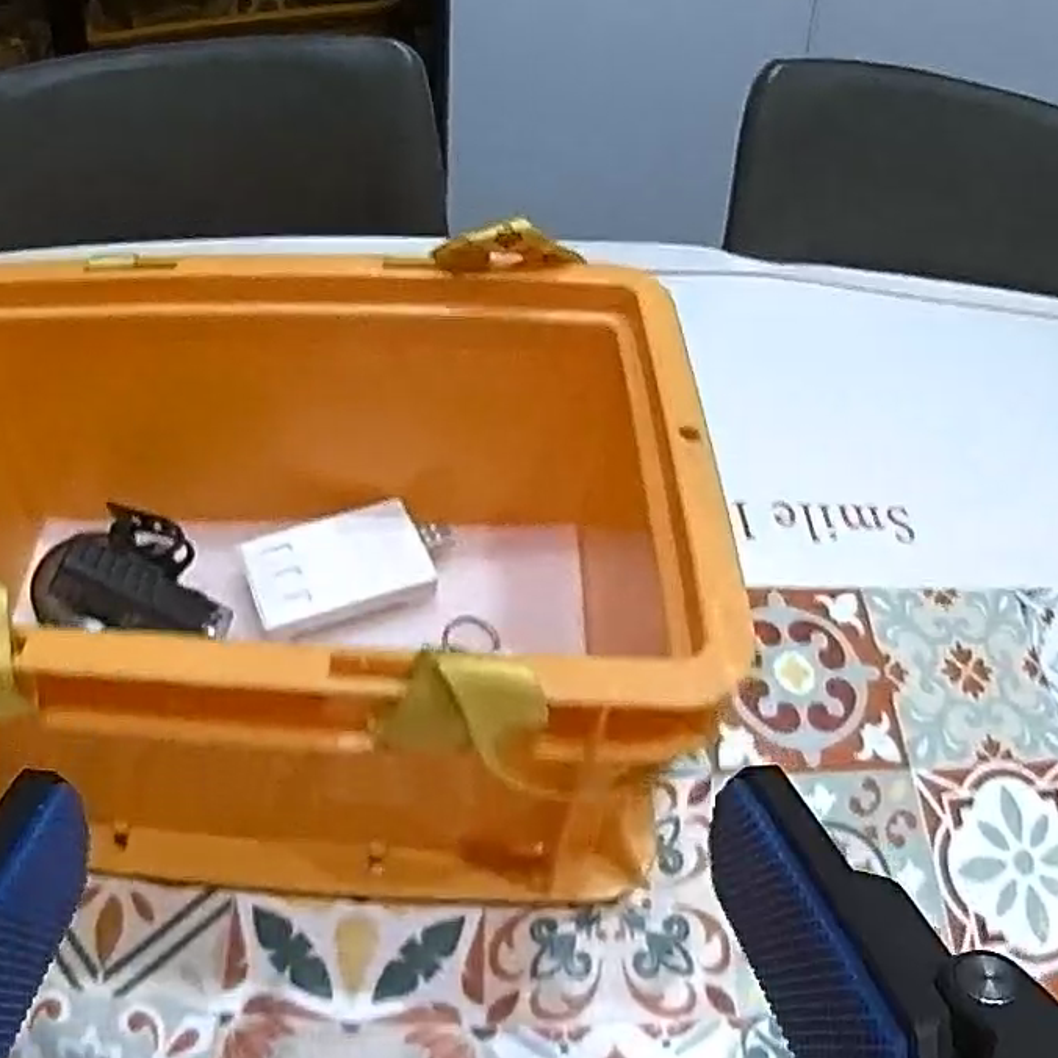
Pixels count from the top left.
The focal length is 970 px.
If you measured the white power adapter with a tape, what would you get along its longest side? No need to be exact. About 8 cm.
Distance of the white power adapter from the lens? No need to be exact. About 40 cm.
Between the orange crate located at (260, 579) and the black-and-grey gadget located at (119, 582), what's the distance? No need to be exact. About 6 cm.
